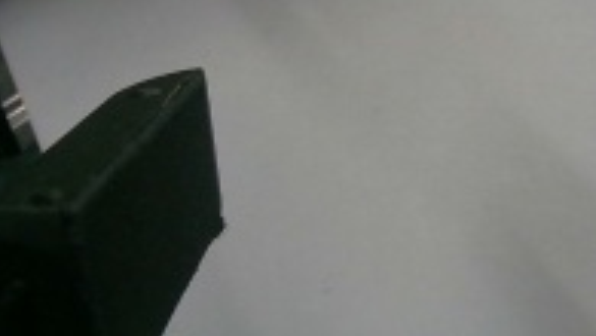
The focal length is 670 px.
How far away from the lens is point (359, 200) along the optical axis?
0.200 m

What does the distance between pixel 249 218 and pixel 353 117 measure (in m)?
0.045

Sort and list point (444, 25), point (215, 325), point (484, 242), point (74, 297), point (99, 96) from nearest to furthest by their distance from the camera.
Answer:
point (74, 297), point (484, 242), point (215, 325), point (444, 25), point (99, 96)

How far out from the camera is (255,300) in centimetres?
19.7

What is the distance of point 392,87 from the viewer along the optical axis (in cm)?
21.6

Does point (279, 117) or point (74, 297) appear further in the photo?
point (279, 117)

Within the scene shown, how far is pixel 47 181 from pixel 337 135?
5.61 inches

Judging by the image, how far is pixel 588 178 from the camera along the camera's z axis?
0.567 feet

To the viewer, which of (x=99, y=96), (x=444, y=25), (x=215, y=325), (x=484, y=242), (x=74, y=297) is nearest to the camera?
(x=74, y=297)

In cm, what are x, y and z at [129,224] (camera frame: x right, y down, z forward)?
(-1.9, 0.6, 8.3)

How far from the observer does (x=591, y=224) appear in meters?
0.166

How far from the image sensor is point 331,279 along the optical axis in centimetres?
19.0

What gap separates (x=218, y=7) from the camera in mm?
271

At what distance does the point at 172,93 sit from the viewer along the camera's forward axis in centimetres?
9.8

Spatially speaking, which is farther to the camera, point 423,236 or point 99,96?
point 99,96

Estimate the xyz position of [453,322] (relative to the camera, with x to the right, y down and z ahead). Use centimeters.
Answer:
(4.0, 4.0, 16.9)

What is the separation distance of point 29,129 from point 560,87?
20.3cm

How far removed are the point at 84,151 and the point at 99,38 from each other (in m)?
0.218

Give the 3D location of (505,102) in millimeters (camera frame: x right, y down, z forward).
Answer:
(64, -20, 195)

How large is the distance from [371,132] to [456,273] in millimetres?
56

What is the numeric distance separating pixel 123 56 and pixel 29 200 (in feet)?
0.691

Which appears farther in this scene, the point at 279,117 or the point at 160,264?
the point at 279,117

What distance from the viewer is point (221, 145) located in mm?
233
